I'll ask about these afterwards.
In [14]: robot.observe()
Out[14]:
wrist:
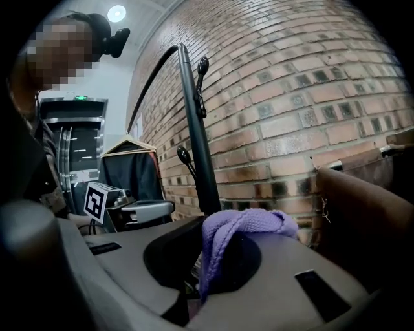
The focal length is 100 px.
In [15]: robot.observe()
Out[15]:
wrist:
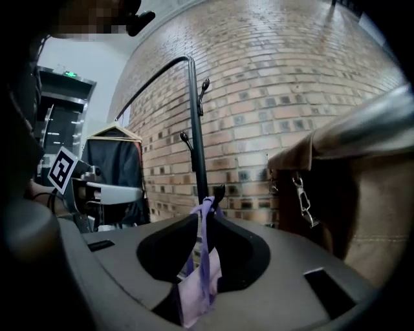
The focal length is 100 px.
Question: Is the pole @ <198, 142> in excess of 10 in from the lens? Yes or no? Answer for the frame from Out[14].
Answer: no

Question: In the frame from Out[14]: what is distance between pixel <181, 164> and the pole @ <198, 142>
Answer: 16.9 in

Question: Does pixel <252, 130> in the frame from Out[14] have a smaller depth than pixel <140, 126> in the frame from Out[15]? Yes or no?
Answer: yes

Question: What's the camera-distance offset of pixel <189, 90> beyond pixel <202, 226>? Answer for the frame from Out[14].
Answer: 1.7 in

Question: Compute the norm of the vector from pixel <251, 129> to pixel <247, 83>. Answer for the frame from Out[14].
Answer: 7.0 in

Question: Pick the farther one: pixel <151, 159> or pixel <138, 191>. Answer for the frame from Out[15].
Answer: pixel <151, 159>

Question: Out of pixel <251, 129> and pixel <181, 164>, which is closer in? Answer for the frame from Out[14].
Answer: pixel <251, 129>

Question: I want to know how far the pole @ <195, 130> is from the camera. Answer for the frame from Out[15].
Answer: 9.2 in

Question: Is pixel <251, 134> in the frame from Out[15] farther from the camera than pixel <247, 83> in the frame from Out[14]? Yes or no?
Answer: yes

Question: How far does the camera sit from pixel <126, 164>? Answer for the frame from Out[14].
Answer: 24.0 in

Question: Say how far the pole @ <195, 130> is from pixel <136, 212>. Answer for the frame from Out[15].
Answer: 31.6 in

